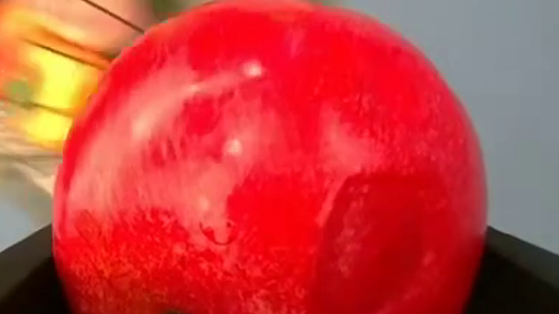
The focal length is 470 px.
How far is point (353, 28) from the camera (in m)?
0.071
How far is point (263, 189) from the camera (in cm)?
6.3
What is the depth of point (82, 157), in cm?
7.3
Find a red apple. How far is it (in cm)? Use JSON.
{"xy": [273, 205], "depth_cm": 6.3}
